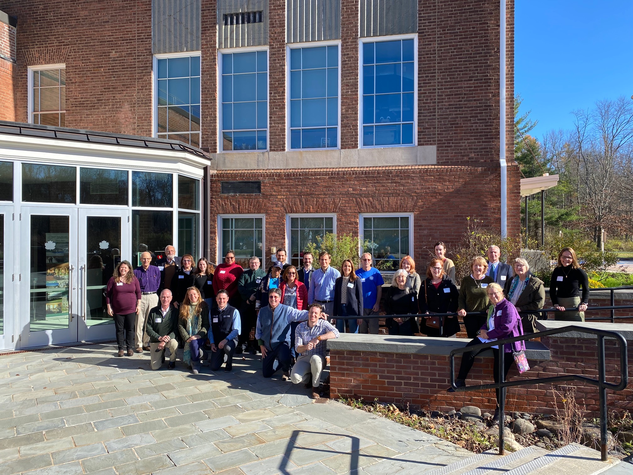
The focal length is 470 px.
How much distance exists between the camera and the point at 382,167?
1127cm

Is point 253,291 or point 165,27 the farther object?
point 165,27

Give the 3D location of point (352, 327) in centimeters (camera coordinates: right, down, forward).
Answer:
(58, 143, 750)

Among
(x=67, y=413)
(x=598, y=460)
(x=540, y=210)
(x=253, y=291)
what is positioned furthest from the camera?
(x=540, y=210)

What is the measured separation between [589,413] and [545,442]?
2.94ft

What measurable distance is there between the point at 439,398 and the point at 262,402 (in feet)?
7.03

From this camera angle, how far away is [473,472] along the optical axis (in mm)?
3688

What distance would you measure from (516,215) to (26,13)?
1391 cm

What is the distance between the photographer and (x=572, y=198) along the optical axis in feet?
146

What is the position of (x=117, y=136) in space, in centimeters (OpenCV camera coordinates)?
(-388, -197, 919)

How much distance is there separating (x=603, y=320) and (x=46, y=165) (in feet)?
36.2

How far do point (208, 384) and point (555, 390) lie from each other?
14.3 ft

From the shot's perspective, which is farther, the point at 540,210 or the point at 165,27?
the point at 540,210

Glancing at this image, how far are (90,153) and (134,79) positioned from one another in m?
4.34

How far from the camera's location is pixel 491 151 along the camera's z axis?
10.8 metres

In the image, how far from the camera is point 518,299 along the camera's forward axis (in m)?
6.45

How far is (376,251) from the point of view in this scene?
11422mm

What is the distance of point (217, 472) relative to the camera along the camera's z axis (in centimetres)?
399

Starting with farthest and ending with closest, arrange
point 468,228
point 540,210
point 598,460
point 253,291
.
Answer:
point 540,210 → point 468,228 → point 253,291 → point 598,460

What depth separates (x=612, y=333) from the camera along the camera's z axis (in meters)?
3.69

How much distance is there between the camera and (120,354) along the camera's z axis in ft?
25.8

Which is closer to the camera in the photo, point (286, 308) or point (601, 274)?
point (286, 308)

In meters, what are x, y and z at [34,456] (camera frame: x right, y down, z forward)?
(-2.59, 2.01, 4.31)
